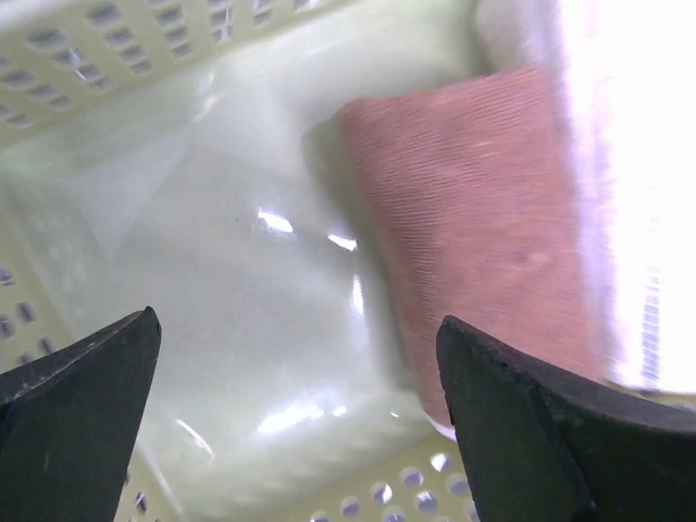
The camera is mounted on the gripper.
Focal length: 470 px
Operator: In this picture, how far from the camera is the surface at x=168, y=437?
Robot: about 7.9 inches
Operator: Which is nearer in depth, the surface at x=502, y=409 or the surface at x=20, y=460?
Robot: the surface at x=20, y=460
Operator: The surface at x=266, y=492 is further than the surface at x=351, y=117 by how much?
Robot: about 1.9 inches
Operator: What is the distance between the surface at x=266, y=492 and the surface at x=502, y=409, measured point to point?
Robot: about 6.0 inches
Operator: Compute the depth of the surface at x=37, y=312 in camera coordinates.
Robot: about 7.0 inches
